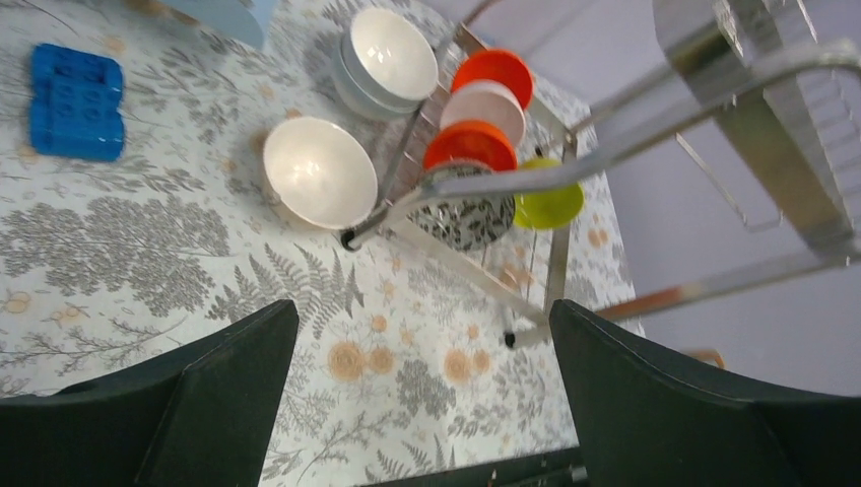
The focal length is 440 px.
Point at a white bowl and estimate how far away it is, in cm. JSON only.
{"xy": [321, 175], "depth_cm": 47.0}
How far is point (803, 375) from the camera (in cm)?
69.2
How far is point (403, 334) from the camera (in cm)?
48.8
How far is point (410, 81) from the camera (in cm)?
52.0
